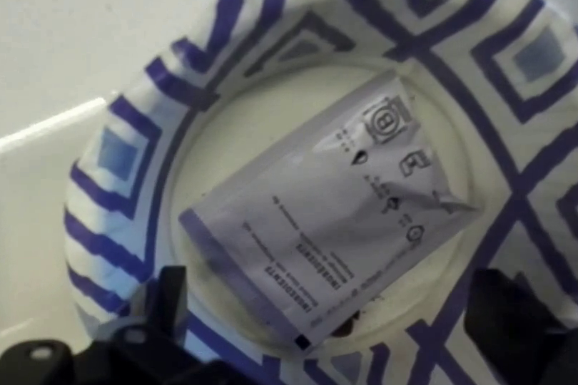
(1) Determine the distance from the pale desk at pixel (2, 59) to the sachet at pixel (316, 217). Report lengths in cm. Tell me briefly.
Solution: About 10.2 centimetres, straight-line.
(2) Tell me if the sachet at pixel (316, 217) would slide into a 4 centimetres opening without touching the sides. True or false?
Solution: False
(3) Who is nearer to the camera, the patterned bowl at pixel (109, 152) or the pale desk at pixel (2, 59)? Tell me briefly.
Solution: That's the patterned bowl.
